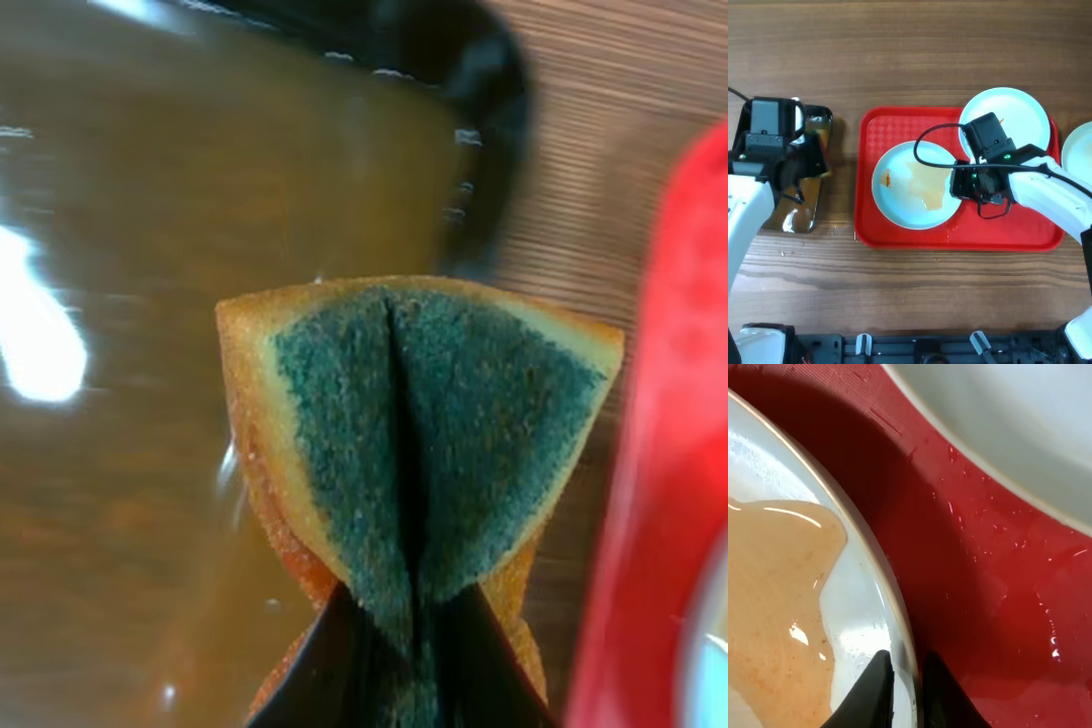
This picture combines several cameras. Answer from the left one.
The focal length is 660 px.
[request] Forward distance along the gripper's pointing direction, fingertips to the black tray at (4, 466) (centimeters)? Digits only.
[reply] 7.5
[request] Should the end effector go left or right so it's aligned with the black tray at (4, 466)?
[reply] left
